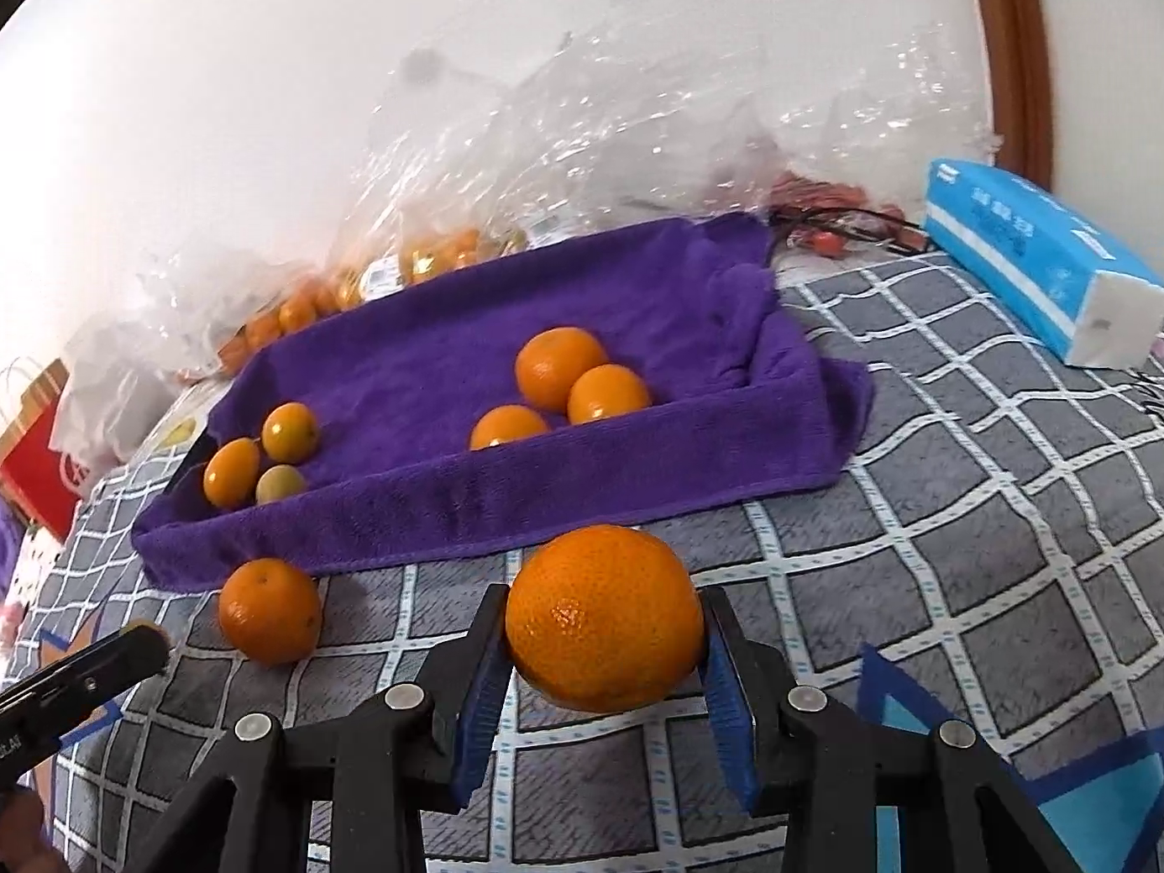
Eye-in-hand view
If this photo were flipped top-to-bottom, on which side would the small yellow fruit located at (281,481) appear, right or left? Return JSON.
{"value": "left"}

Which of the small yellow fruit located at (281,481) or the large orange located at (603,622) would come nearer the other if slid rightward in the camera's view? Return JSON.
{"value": "the small yellow fruit"}

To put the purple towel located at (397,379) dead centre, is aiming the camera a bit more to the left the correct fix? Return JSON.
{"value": "yes"}

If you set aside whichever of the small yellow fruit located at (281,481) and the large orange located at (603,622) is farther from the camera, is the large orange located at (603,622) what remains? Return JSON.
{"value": "yes"}

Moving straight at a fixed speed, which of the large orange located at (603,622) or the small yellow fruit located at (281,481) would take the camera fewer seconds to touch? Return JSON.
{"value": "the large orange"}

